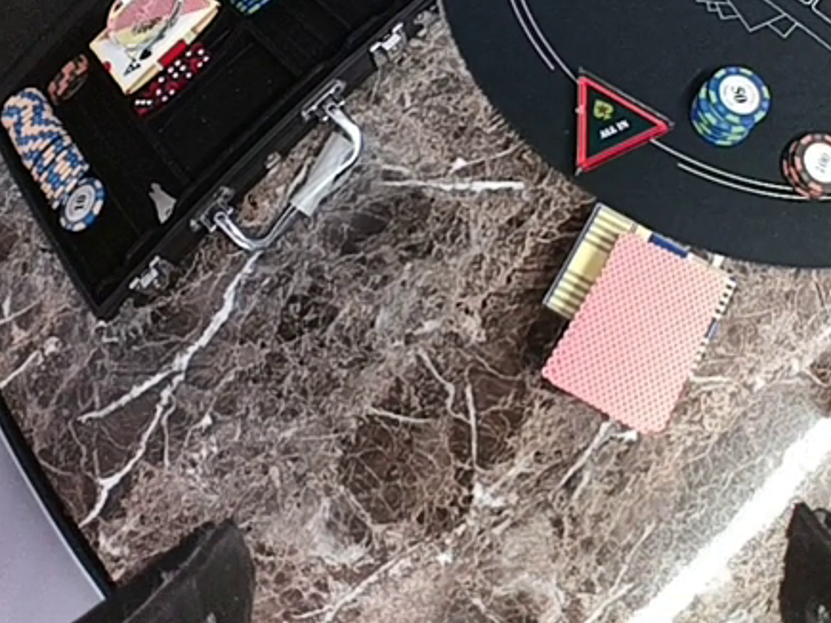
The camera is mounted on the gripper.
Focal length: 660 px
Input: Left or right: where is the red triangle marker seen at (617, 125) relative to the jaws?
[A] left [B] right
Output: [B] right
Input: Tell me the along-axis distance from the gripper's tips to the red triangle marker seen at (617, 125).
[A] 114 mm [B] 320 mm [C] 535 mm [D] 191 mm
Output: [B] 320 mm
